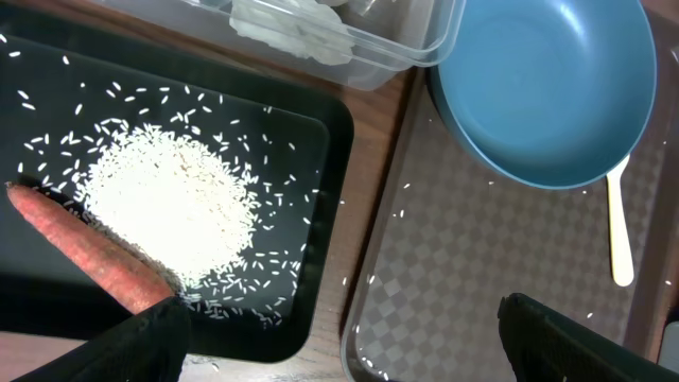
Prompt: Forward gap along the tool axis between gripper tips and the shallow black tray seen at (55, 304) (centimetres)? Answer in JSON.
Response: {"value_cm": 10.4}

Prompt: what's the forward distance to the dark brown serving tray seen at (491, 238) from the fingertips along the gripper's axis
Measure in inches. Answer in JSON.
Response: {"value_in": 7.4}

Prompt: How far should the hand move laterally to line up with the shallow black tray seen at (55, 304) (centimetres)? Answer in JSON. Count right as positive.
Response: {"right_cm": -19.6}

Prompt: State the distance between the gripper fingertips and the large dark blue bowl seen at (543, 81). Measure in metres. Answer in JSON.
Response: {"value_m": 0.323}

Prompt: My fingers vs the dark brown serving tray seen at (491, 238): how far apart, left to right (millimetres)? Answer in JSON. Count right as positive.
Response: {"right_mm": 134}

